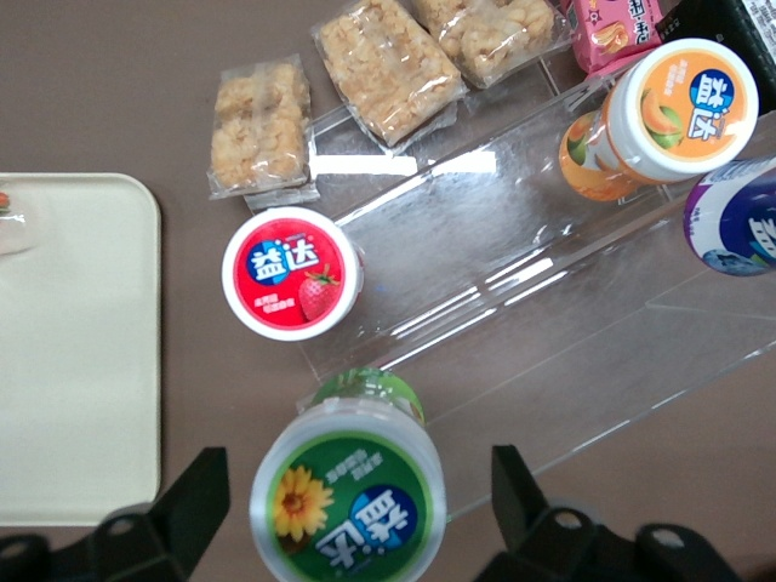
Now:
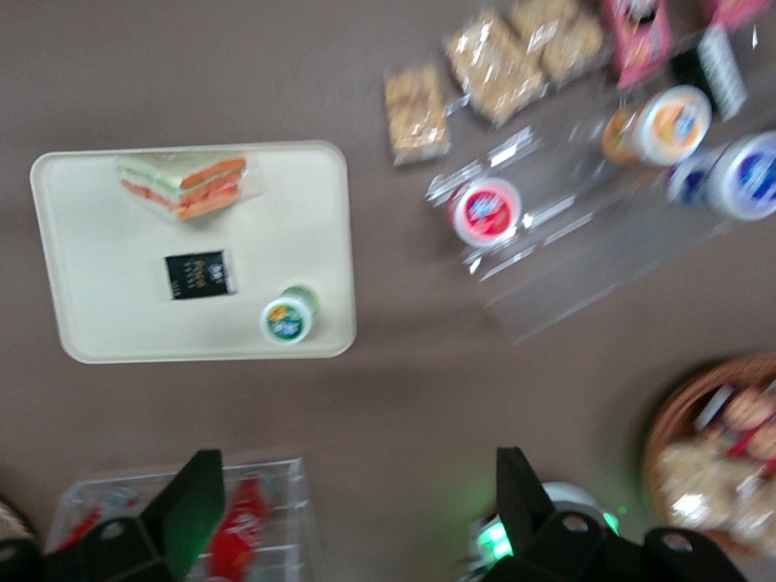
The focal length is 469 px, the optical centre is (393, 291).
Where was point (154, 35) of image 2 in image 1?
out of view
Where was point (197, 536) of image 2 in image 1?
on the gripper
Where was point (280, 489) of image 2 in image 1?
out of view
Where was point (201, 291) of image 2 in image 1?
out of view
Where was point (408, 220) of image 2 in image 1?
hidden
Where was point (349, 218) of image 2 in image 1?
[165, 293]
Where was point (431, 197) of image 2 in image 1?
hidden
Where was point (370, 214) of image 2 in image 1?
[198, 287]
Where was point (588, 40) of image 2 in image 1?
[530, 15]
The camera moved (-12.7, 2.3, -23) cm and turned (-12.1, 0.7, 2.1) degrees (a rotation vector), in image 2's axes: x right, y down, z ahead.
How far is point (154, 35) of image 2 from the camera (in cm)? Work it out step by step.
In image 1: out of view, so can't triangulate
Estimated depth ≈ 53.2 cm
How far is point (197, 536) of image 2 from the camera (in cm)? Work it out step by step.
In image 1: it moves with the camera, so can't triangulate
Estimated depth ≈ 11.9 cm
